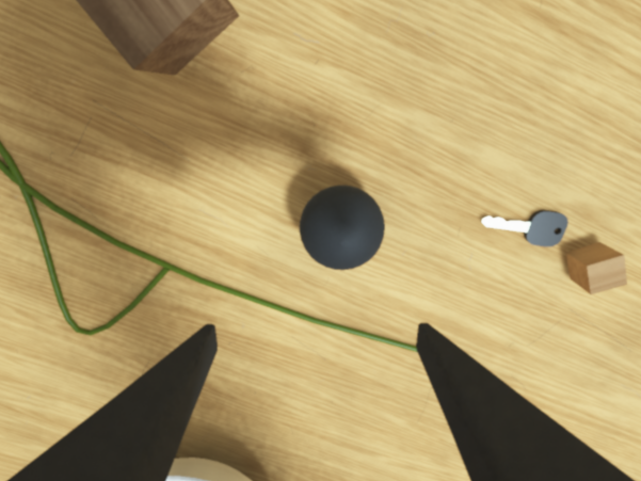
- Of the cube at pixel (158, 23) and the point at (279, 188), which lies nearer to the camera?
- That would be the cube at pixel (158, 23).
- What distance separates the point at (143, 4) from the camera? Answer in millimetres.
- Around 134 mm.
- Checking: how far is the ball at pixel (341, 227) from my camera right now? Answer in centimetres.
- That's 16.4 cm.
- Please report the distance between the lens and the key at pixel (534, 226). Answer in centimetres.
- Estimated at 20.3 cm.
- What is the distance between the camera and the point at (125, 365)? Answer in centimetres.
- Around 24.7 cm.
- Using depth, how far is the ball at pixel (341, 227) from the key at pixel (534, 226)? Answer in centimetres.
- I'd say 11.4 cm.
